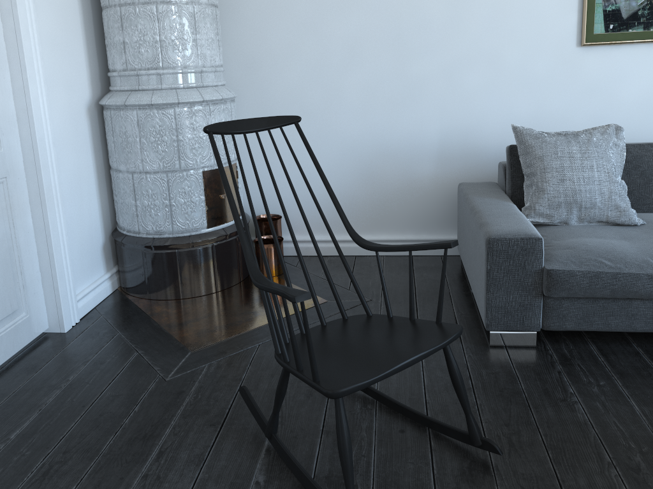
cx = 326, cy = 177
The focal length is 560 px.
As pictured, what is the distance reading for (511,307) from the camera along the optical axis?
2264mm

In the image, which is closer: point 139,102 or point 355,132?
point 139,102

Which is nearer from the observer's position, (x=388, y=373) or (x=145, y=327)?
(x=388, y=373)

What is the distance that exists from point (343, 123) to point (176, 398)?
1.84 metres

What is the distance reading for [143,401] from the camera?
2.05 m

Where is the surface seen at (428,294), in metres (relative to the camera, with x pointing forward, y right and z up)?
(2.87, 0.52, -0.60)

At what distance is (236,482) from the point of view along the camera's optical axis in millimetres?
1632

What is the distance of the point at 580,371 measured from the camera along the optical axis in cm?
212

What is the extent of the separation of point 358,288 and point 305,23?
6.12ft

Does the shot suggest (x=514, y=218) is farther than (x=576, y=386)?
Yes

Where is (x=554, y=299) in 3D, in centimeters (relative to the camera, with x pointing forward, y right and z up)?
(225, 91, -49)

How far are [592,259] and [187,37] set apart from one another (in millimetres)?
2110

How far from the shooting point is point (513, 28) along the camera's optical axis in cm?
313

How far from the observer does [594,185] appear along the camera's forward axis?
2.57 meters

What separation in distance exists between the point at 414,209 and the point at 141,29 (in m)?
1.83

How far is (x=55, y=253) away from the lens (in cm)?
255

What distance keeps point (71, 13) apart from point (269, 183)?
1428 mm

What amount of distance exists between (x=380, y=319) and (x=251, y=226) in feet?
6.00

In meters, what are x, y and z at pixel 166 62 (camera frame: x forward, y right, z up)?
(2.78, -0.79, 0.57)

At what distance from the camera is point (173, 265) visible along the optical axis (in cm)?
291

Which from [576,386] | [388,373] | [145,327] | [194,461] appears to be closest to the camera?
[388,373]

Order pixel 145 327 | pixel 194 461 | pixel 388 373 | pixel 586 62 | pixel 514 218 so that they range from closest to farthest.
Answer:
pixel 388 373 < pixel 194 461 < pixel 514 218 < pixel 145 327 < pixel 586 62

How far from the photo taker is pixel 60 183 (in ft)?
8.72
